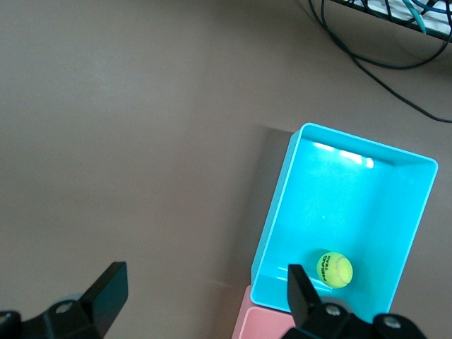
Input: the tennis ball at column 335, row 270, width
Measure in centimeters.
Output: 6.2cm
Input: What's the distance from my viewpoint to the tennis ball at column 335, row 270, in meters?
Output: 0.496m
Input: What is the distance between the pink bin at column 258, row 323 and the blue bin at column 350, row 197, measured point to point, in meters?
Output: 0.318m
